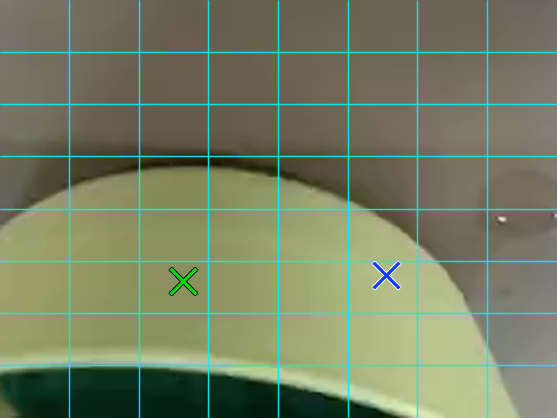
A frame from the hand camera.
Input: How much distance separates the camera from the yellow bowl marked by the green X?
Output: 9.4 centimeters
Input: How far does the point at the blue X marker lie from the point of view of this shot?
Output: 11.1 centimeters
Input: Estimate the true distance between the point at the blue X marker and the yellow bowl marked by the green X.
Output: 3.2 centimeters
